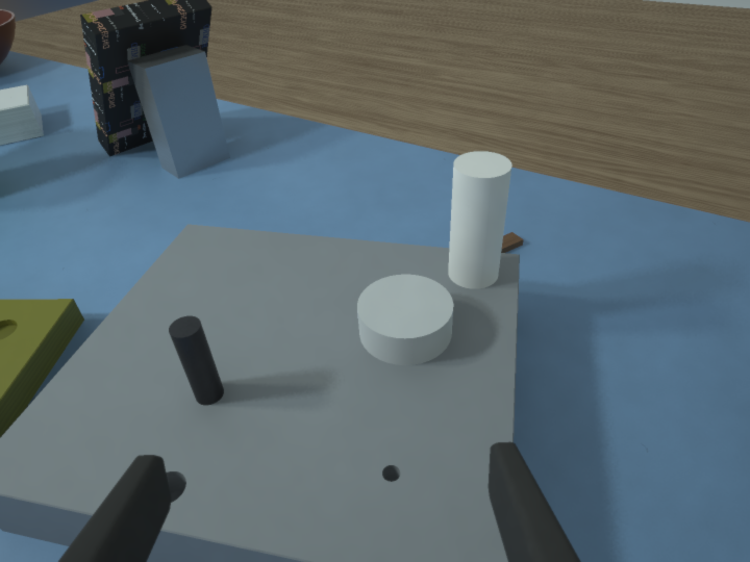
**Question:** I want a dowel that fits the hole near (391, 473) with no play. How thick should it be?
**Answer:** 7 mm

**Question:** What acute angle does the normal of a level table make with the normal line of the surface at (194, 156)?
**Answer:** 90°

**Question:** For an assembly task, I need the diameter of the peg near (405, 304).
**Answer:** 45 mm

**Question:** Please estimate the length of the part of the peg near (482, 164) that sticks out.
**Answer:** 65 mm

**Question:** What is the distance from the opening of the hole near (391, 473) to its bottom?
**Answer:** 7 mm

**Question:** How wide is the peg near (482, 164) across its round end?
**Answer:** 27 mm

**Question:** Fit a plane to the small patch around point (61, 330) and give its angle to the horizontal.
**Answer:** 90°

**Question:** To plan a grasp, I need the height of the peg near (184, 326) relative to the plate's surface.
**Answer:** 41 mm

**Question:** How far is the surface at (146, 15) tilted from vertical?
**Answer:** 57°

